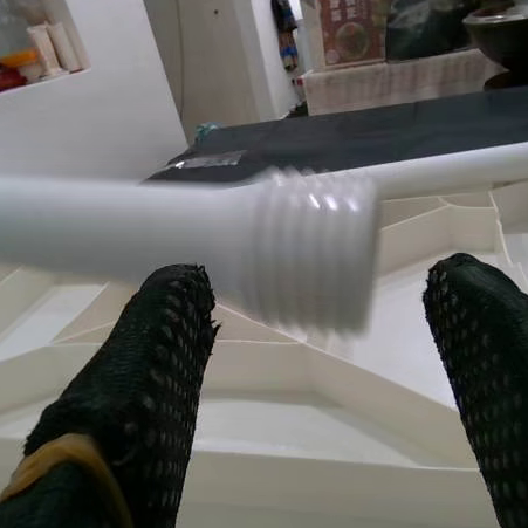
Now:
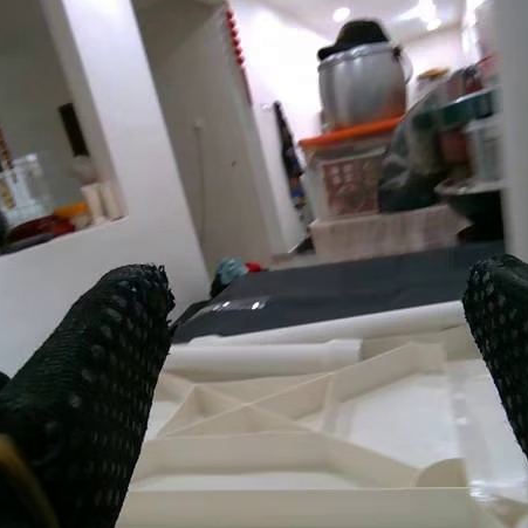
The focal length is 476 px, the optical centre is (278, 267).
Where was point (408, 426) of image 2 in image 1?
hidden
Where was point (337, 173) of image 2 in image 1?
[337, 7]
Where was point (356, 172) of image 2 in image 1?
[361, 5]
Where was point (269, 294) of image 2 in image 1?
[247, 148]
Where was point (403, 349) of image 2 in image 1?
[435, 213]
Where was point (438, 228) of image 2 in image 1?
[457, 81]
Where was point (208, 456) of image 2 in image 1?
hidden
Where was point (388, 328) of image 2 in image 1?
[412, 184]
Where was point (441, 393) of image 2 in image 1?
hidden
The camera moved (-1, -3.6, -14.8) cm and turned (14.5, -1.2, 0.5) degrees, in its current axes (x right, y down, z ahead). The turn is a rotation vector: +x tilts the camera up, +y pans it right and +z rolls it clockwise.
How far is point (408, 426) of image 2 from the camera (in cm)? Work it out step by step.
Same point in image 1: hidden, so can't triangulate
Depth ≈ 38.5 cm
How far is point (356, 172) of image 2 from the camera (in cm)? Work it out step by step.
Same point in image 1: (361, 5)
Lens distortion: small
Without the rotation = (361, 5) rotated by (-14.5, 1.2, -0.5) degrees = (361, 144)
Parallax in y = 144 - 172 = -28 px
Pixels from centre = 144 - 267 = -123 px
Depth = (focal length * move down - pixels from centre * move ahead) / parallax = (476 * (-3.6) - (-123) * (-14.8)) / (-28) = (-1713.6 - 1820.4) / (-28) = -3534 / (-28) = 126.2 cm
